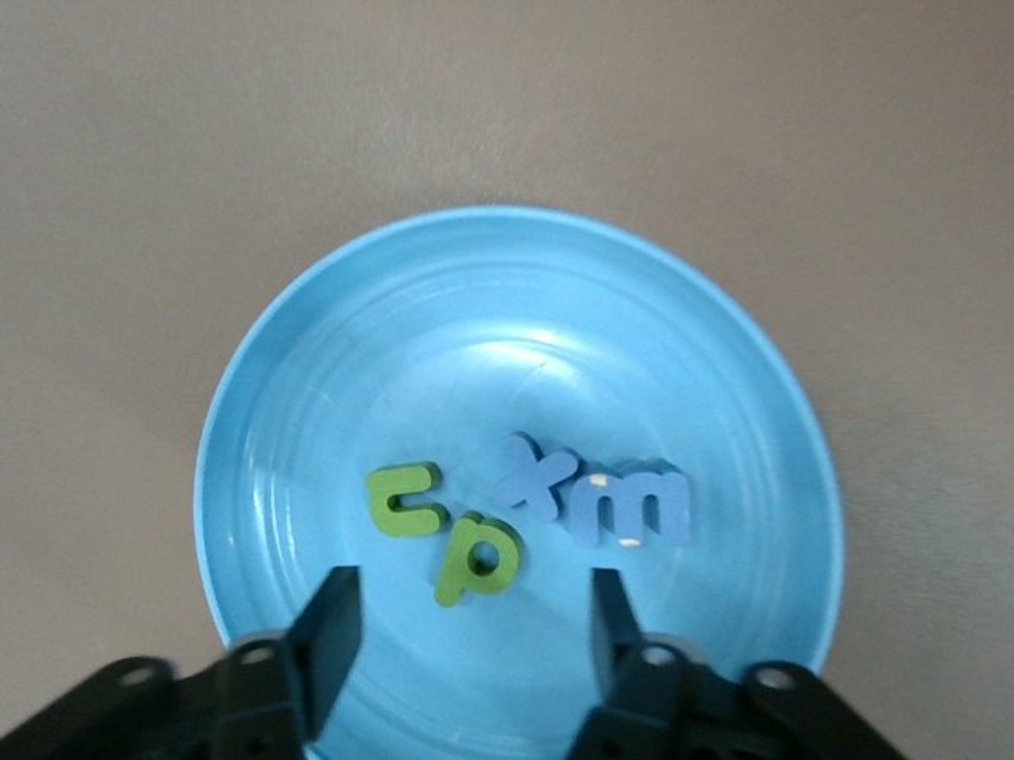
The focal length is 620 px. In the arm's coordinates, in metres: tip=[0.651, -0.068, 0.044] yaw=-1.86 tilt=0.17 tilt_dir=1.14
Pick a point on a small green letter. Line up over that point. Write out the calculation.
Small green letter: pixel (463, 573)
Where the gripper would land: (499, 569)
Gap right in the picture ≈ -0.012 m
Gap up in the picture ≈ -0.002 m
Picture right, in the arm's axes = (cos(yaw), sin(yaw)) = (cos(-1.86), sin(-1.86)) = (-0.285, -0.958)
Picture up, in the arm's axes = (-sin(yaw), cos(yaw)) = (0.958, -0.285)
Move = gap right × picture right + gap up × picture up = -0.012 × (-0.285, -0.958) + (-0.002) × (0.958, -0.285) = (0.002, 0.012) m
Goal = tip + move = (0.651, -0.068) + (0.002, 0.012) = (0.653, -0.056) m
Length of the move = √(0.002² + 0.012²) = 0.012 m
Lined up before the move (within 0.02 m)? 0.012 < 0.02, so yes
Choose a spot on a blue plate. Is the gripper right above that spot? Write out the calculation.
Blue plate: pixel (460, 328)
Where the gripper would land: (499, 569)
Gap right in the picture ≈ -0.012 m
Gap up in the picture ≈ 0.079 m
Picture right, in the arm's axes = (cos(yaw), sin(yaw)) = (cos(-1.86), sin(-1.86)) = (-0.285, -0.958)
Picture up, in the arm's axes = (-sin(yaw), cos(yaw)) = (0.958, -0.285)
Move = gap right × picture right + gap up × picture up = -0.012 × (-0.285, -0.958) + 0.079 × (0.958, -0.285) = (0.079, -0.011) m
Goal = tip + move = (0.651, -0.068) + (0.079, -0.011) = (0.730, -0.079) m
Length of the move = √(0.079² + (-0.011)²) = 0.080 m
Lined up (within 0.02 m)? 0.080 ≥ 0.02, so no
